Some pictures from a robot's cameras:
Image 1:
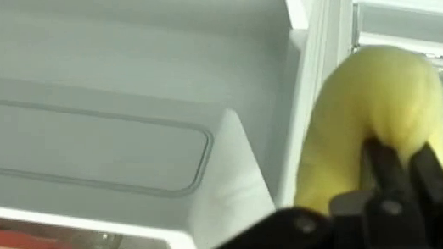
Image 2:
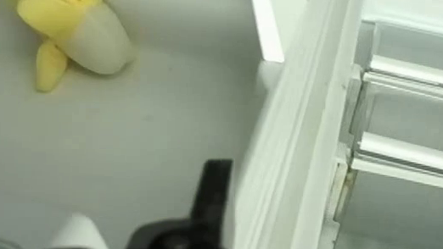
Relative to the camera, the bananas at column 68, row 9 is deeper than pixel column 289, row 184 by 11 cm.
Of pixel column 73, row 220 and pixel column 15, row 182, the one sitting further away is pixel column 15, row 182.
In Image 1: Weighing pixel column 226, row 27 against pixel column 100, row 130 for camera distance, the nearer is pixel column 100, row 130.
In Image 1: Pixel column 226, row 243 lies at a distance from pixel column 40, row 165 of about 19 cm.
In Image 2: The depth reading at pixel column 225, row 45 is 55 cm.
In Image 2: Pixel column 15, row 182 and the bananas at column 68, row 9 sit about 15 cm from each other.
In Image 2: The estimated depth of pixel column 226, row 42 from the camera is 55 cm.
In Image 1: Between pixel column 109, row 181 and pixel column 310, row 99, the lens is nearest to pixel column 109, row 181.
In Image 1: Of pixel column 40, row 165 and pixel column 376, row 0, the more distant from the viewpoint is pixel column 376, row 0.
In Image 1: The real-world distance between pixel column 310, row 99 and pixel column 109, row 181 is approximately 25 cm.
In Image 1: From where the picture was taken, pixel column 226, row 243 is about 12 cm away.
